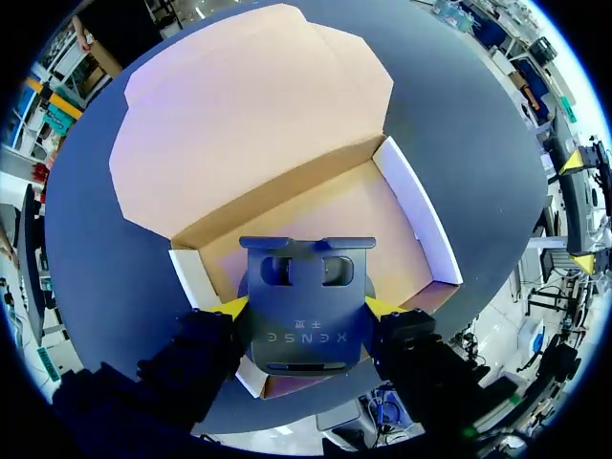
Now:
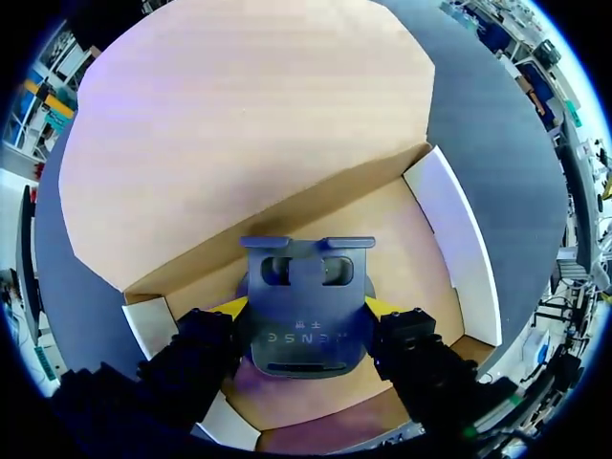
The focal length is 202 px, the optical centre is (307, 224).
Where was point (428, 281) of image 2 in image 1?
[395, 235]
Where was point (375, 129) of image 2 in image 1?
[345, 128]
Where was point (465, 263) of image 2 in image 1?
[420, 218]
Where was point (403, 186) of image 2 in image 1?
[373, 167]
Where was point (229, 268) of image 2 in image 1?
[249, 224]
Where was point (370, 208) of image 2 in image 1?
[348, 181]
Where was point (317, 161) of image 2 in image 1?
[310, 148]
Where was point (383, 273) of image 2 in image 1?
[359, 226]
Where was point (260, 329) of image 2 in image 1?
moved
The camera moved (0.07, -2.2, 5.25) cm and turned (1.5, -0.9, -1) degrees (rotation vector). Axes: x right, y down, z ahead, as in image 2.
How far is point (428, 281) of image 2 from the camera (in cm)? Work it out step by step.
Same point in image 1: (395, 235)
Lens distortion: too large to triangulate
Estimated depth: about 11.0 cm
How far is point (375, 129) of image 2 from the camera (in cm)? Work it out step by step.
Same point in image 1: (345, 128)
Lens distortion: too large to triangulate
Estimated depth: about 7.5 cm
